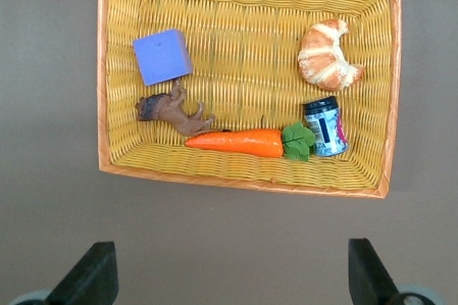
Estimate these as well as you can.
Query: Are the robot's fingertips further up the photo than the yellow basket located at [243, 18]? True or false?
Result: False.
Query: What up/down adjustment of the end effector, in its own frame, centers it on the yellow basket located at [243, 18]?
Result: 5.1in up.
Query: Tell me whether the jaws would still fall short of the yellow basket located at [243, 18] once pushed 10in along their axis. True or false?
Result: True.
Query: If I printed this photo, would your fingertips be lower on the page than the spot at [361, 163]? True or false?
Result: True.
